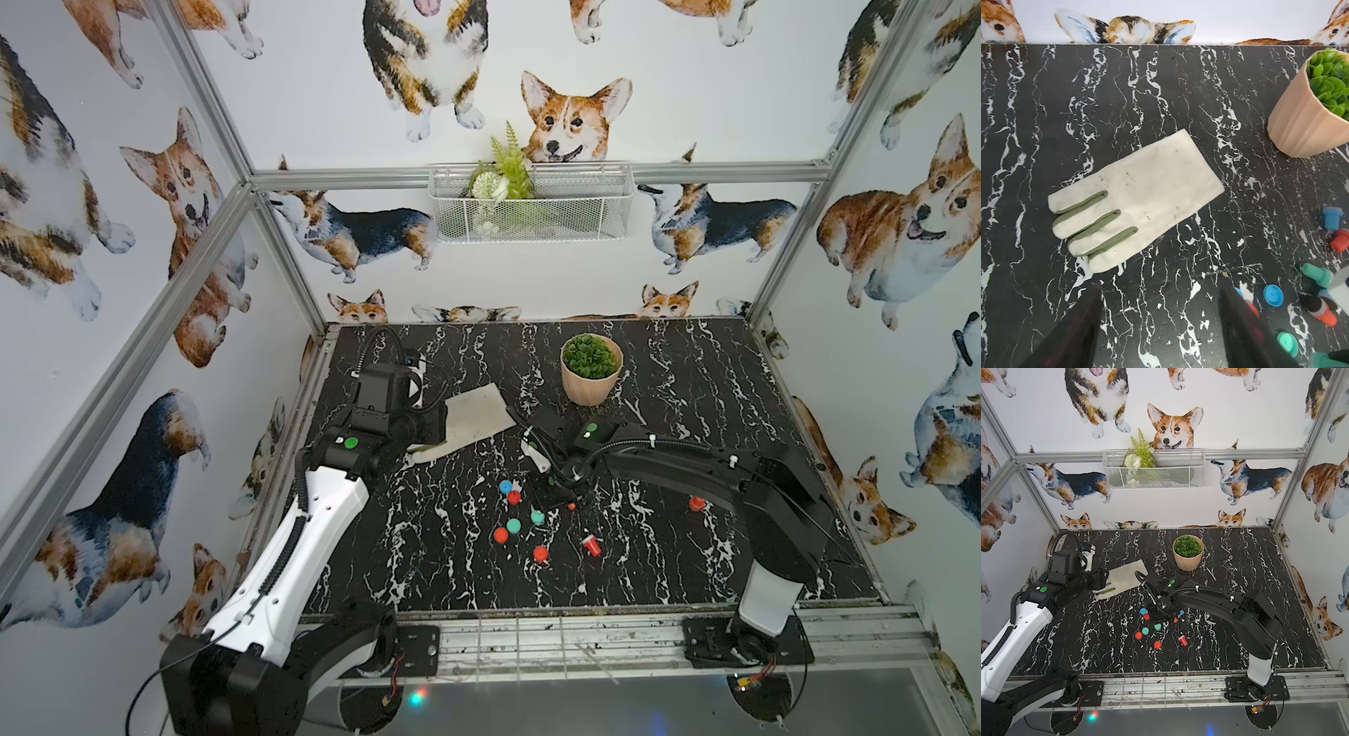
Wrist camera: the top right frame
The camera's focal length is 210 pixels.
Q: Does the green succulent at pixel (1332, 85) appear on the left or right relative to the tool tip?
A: right
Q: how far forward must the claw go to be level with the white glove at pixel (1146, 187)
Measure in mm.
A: 226 millimetres
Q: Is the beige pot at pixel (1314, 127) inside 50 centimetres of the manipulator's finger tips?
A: yes
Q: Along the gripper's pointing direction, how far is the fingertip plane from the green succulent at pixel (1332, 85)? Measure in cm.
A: 25.4 centimetres
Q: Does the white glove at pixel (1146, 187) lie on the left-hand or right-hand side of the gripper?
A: left
